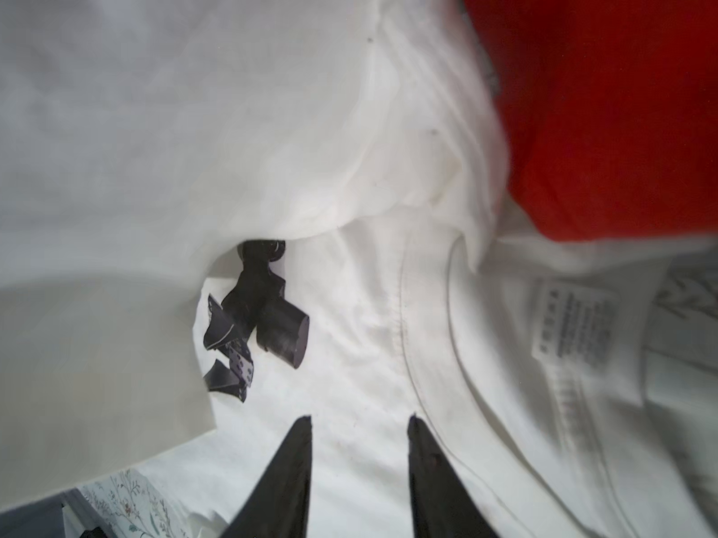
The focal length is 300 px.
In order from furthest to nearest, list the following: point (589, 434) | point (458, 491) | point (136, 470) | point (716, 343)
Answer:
point (136, 470) → point (589, 434) → point (716, 343) → point (458, 491)

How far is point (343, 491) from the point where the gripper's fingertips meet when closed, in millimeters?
116

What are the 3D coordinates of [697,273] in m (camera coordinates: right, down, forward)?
(0.105, 0.001, 0.093)

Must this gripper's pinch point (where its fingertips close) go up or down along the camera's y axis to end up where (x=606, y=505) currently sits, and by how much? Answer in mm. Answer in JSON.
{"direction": "down", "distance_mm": 33}

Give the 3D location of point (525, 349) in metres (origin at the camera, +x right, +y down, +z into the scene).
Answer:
(0.067, 0.030, 0.122)

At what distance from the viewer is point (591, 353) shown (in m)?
0.110

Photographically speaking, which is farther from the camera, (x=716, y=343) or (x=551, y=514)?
(x=551, y=514)

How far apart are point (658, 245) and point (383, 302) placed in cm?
10.5

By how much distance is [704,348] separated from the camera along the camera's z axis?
9.4 cm

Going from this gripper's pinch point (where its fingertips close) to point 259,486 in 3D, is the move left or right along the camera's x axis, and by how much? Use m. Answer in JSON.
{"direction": "left", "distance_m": 0.021}

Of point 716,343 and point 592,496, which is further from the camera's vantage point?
point 592,496

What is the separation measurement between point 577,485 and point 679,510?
28 millimetres

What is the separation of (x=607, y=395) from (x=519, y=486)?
0.171ft

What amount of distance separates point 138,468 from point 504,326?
1.409 feet

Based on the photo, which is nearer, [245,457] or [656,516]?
[656,516]

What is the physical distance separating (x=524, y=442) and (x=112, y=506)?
55.2cm

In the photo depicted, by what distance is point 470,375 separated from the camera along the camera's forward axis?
13.6 centimetres

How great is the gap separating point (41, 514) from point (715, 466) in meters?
0.947

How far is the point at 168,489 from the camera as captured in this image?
0.316m

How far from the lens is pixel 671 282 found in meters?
0.097

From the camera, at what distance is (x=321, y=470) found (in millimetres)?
192

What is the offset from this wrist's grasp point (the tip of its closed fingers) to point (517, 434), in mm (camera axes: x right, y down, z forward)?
(67, 16, 32)

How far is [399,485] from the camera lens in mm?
161

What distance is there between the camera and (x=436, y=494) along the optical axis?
6.7cm

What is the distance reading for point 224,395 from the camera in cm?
24.2

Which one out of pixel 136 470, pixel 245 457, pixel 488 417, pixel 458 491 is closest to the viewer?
pixel 458 491

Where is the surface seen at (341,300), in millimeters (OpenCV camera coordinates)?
(-10, 16, 170)
